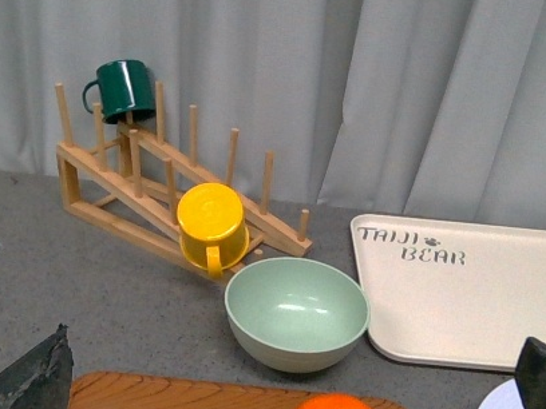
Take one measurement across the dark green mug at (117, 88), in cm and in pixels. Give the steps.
Actual size ≈ 7.4 cm
Edges: (115, 60), (120, 120)
Size in the image = sqrt((120 - 115)^2 + (120 - 60)^2) = 60 px
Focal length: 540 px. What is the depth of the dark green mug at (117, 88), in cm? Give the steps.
Depth = focal length * actual size / size in the image = 540 * 7.4 / 60 = 66.6 cm
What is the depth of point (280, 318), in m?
0.54
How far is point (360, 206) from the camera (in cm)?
77.9
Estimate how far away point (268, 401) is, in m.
0.45
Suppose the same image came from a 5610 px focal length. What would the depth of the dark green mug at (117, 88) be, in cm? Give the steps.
Depth = focal length * actual size / size in the image = 5610 * 7.4 / 60 = 691.9 cm
